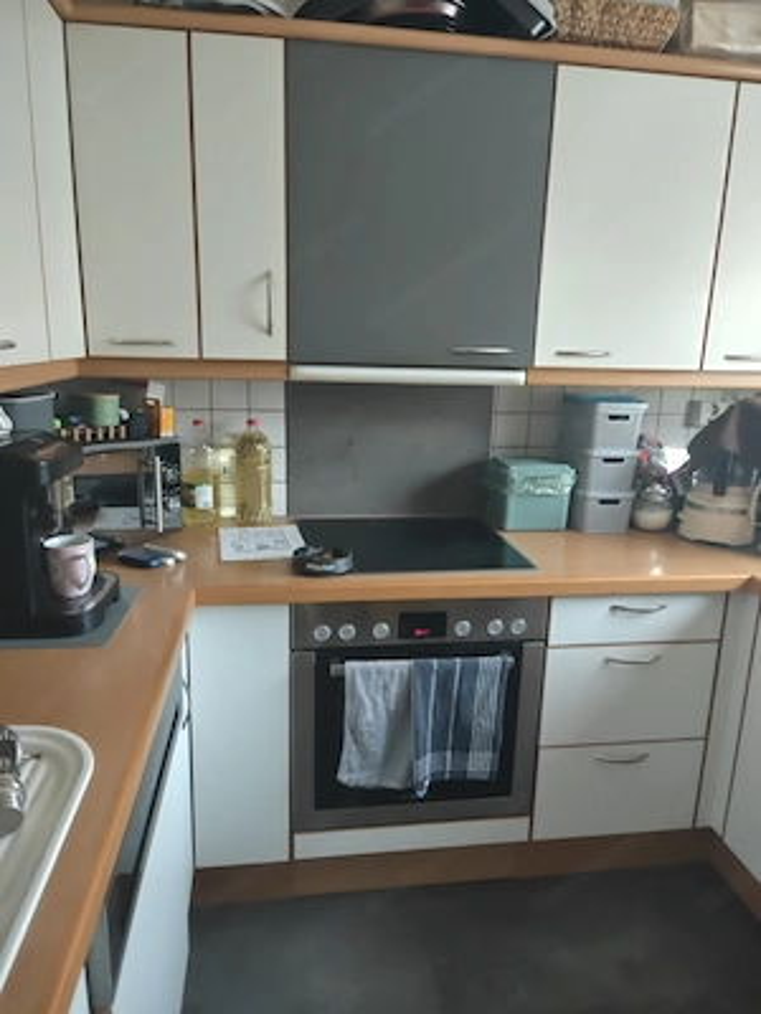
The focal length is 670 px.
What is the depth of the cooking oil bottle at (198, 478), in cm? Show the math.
Endpoints: (197, 418), (198, 523)
True size ≈ 29.9 cm
Size in pixels = sqrt((198 - 197)^2 + (523 - 418)^2) = 105 px
Depth = focal length * true size / size in pixels = 670 * 29.9 / 105 = 190.8 cm
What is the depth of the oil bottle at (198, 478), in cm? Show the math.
Endpoints: (197, 418), (198, 523)
True size ≈ 29.9 cm
Size in pixels = sqrt((198 - 197)^2 + (523 - 418)^2) = 105 px
Depth = focal length * true size / size in pixels = 670 * 29.9 / 105 = 190.8 cm
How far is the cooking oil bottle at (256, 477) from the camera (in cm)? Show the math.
Endpoints: (252, 417), (254, 524)
True size ≈ 30.8 cm
Size in pixels = sqrt((254 - 252)^2 + (524 - 417)^2) = 107 px
Depth = focal length * true size / size in pixels = 670 * 30.8 / 107 = 192.9 cm
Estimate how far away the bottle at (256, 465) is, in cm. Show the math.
Endpoints: (252, 417), (254, 524)
True size ≈ 30.8 cm
Size in pixels = sqrt((254 - 252)^2 + (524 - 417)^2) = 107 px
Depth = focal length * true size / size in pixels = 670 * 30.8 / 107 = 192.9 cm
